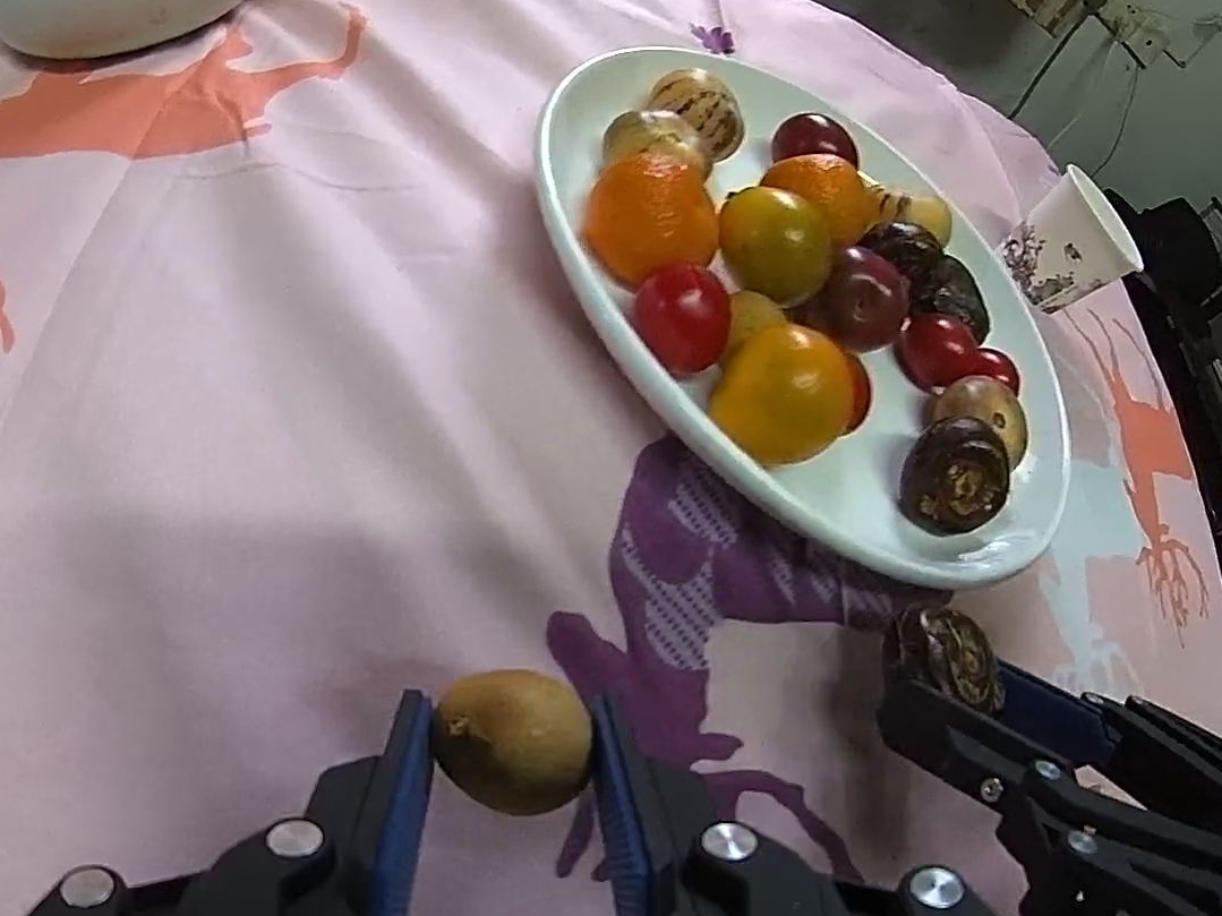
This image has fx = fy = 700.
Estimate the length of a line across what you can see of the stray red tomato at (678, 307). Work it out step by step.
Physical span: about 3.2 cm
Edges: (652, 273), (719, 358)
Span in the image = sqrt((719 - 652)^2 + (358 - 273)^2) = 108 px
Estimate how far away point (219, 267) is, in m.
0.185
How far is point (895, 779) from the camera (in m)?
0.190
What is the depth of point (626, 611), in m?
0.184
